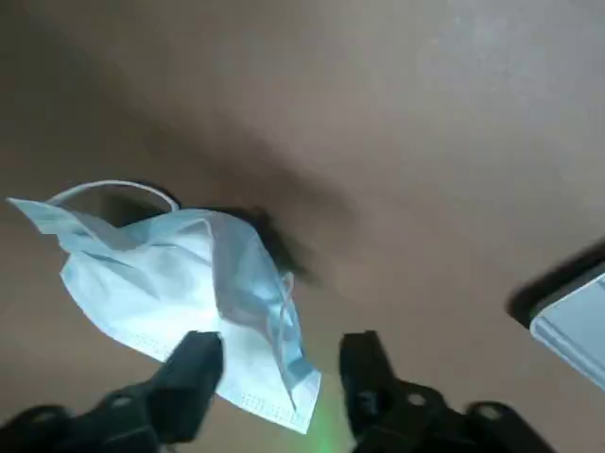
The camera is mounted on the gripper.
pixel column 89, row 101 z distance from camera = 5.8 in
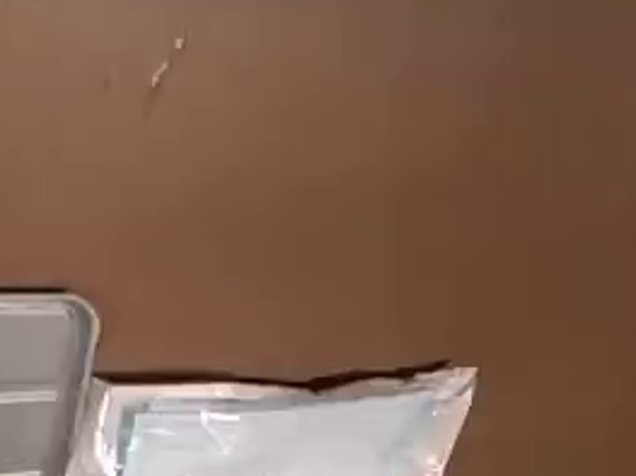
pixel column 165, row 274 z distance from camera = 16.4 in
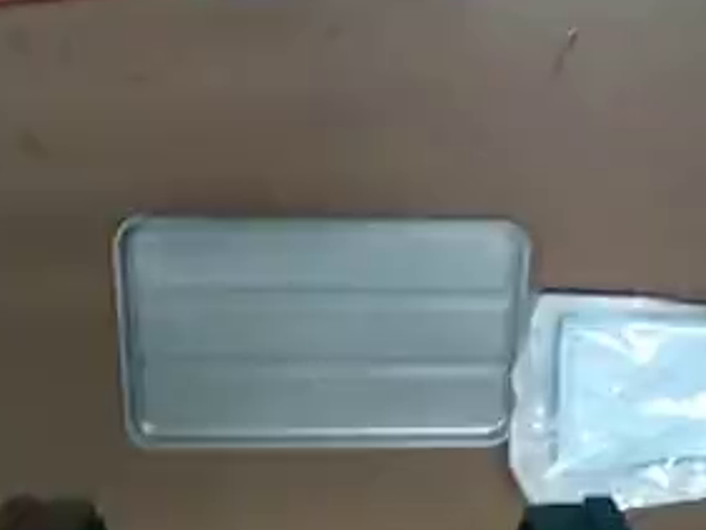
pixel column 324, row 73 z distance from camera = 20.7 in
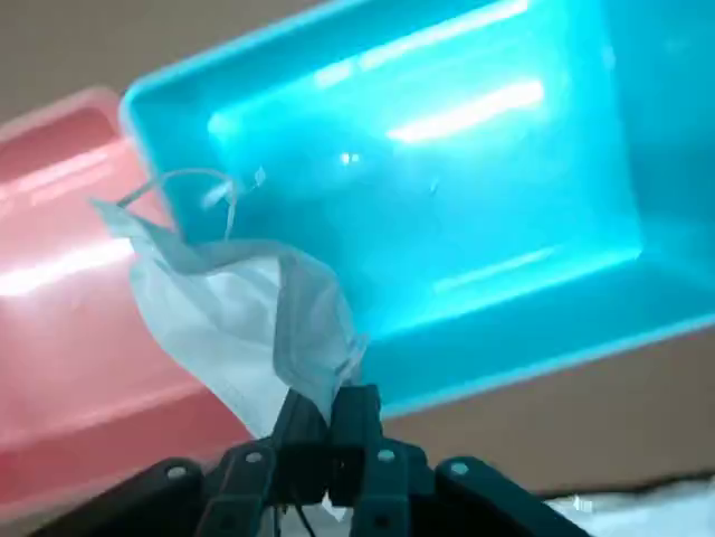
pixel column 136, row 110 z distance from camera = 9.4 in
